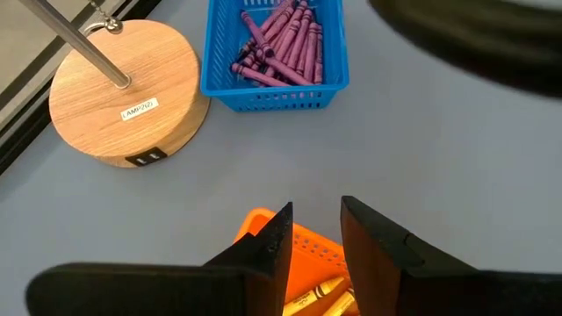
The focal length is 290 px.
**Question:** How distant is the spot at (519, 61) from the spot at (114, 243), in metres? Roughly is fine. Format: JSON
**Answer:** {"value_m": 0.41}

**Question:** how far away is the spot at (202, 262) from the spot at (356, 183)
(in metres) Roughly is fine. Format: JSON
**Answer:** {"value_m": 0.15}

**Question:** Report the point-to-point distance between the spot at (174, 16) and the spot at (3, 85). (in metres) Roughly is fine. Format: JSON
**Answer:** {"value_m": 1.46}

